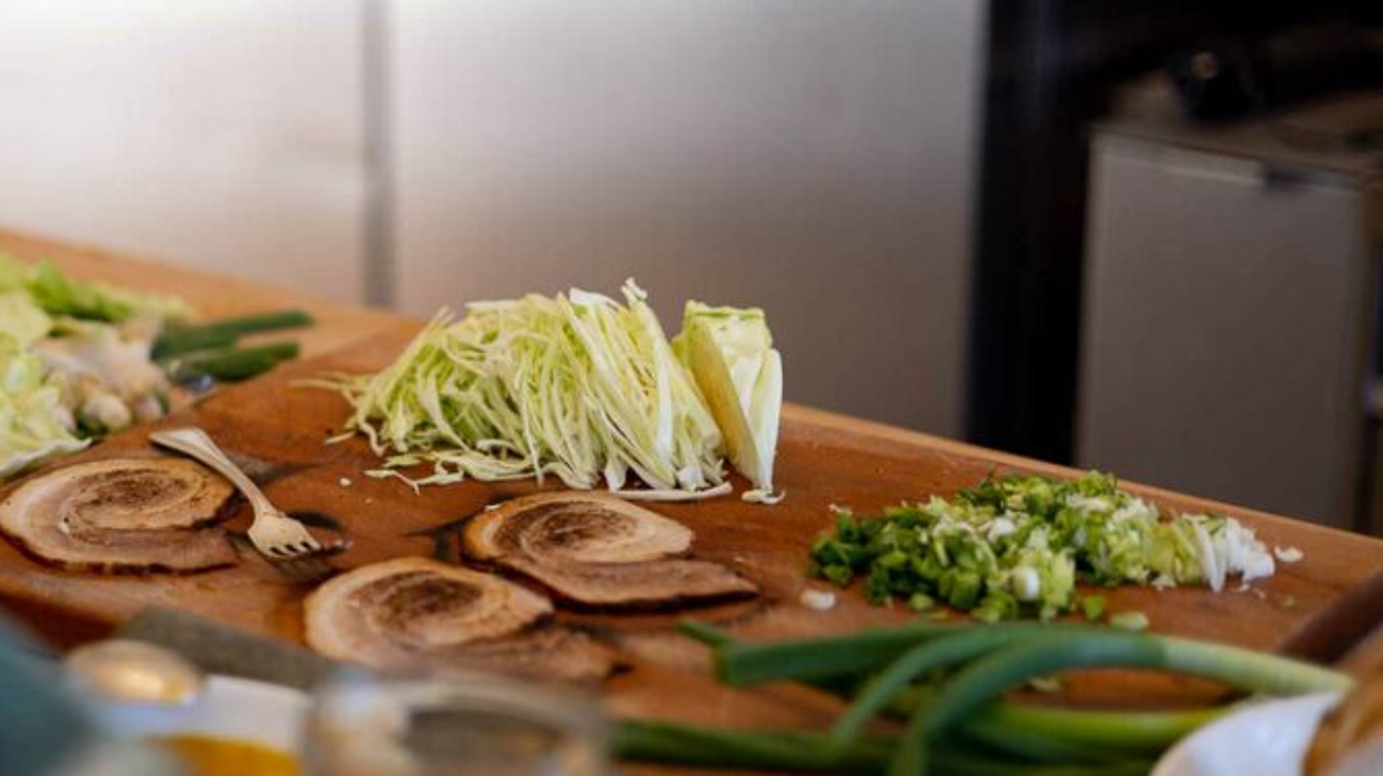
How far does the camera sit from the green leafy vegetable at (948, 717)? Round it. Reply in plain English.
1.5 m.
